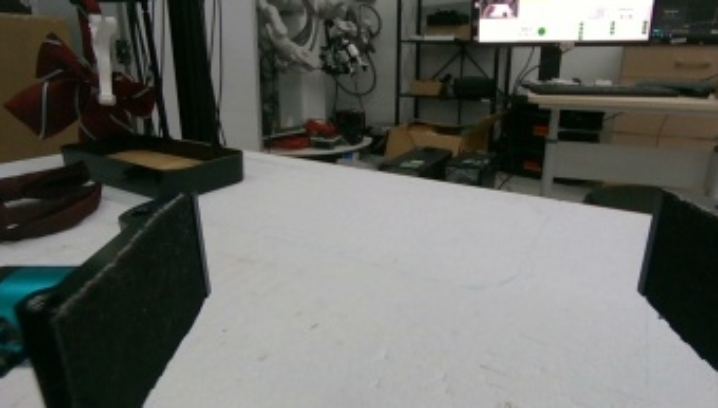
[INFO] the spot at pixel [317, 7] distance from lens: 9.5ft
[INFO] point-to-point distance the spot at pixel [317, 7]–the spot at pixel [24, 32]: 5.7ft
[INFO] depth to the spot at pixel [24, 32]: 5.1ft
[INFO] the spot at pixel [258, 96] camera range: 8.3ft
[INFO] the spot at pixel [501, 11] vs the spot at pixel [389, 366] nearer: the spot at pixel [389, 366]
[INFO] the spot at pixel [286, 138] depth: 10.0ft
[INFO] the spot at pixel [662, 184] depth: 5.5ft
